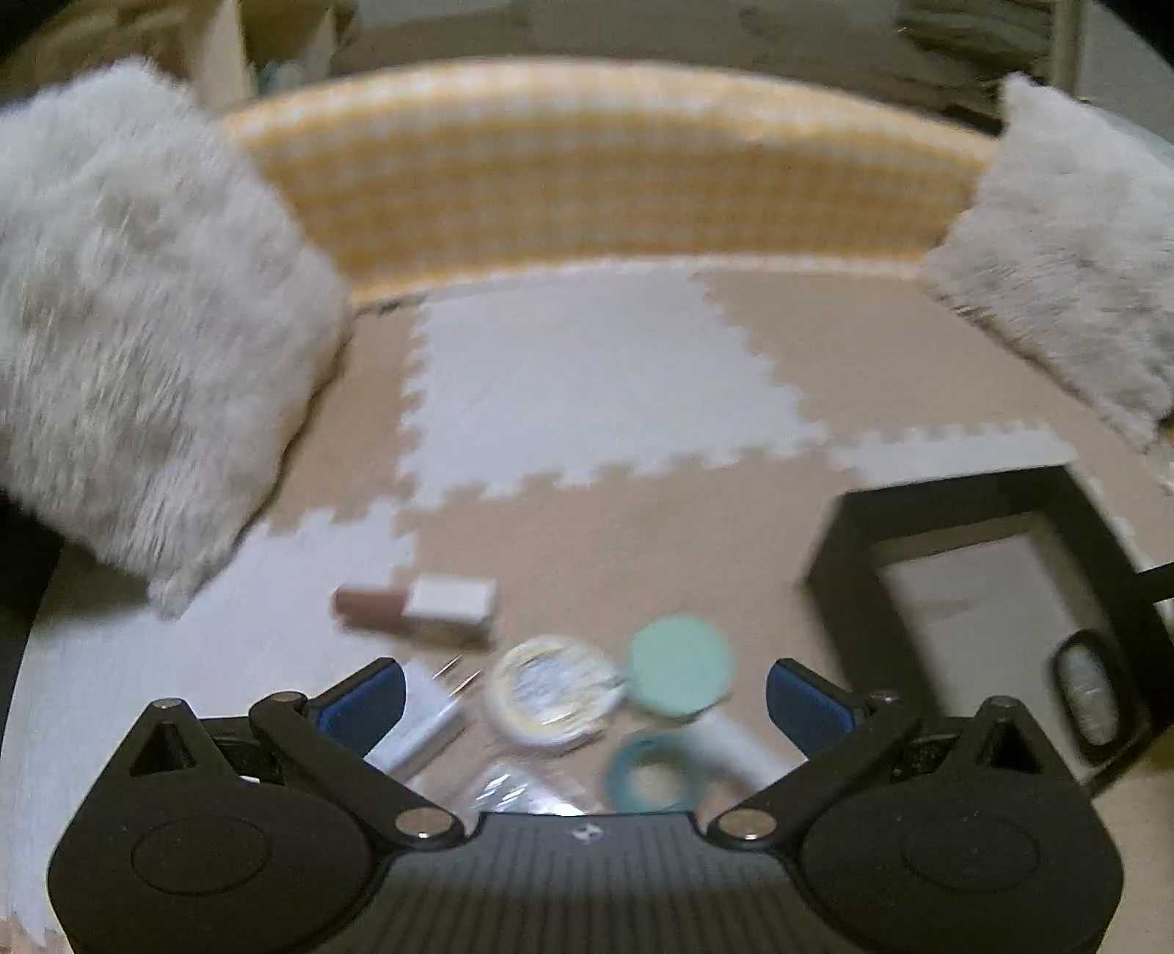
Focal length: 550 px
Depth to the white plug at column 434, row 720, please.
[A] 8 in
[B] 4 in
[C] 2 in
A
Depth to the mint-green round lid, please.
[A] 17 in
[B] 5 in
[C] 9 in
C
Test: the mint-green round lid width greater than 2.4 in?
[A] Yes
[B] No
B
